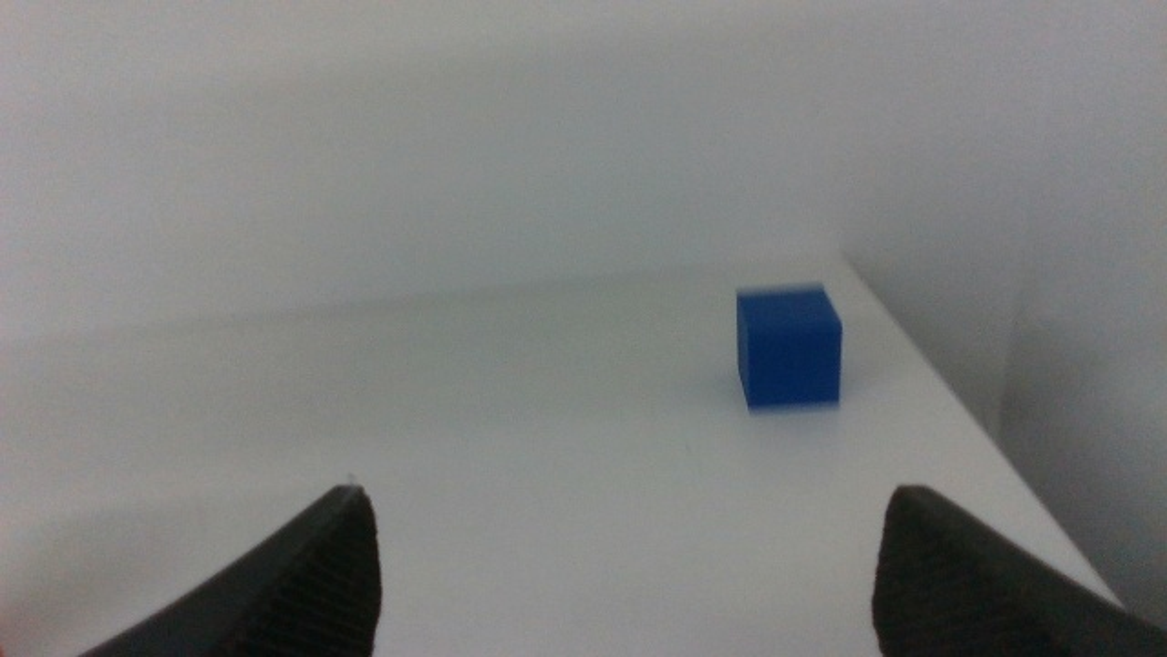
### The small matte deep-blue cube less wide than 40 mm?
No

